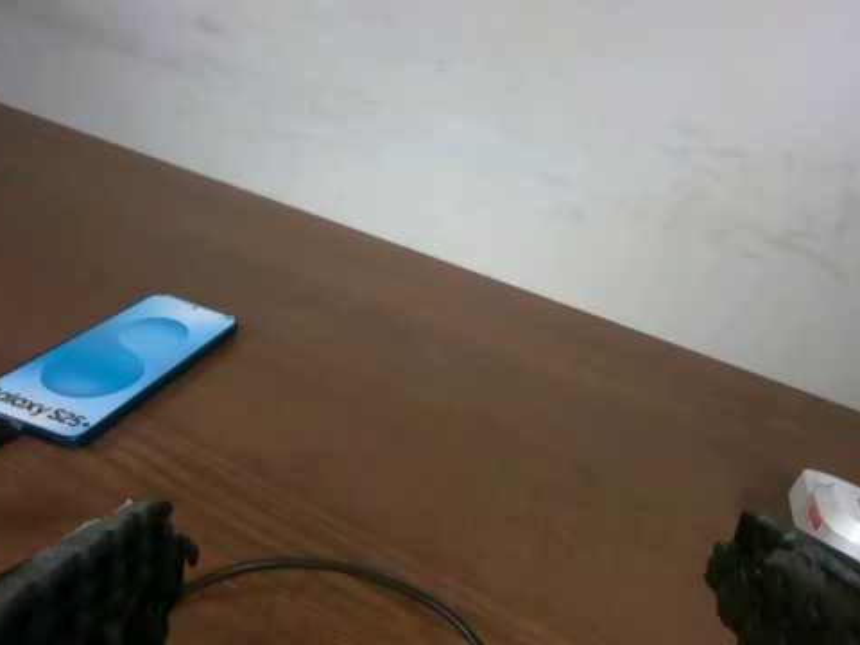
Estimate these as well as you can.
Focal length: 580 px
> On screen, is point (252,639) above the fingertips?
No.
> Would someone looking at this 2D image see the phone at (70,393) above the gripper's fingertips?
Yes.
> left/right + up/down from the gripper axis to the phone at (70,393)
Left 22.8 cm and down 10.8 cm.
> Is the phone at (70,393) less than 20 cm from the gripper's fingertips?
No.
